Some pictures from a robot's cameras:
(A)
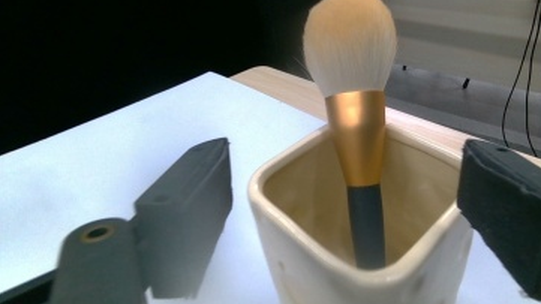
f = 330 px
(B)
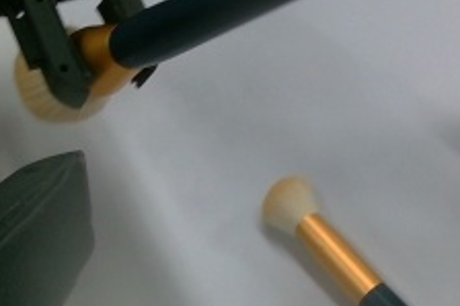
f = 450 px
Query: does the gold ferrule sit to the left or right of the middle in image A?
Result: Right.
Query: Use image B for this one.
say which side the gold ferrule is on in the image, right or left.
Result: Right.
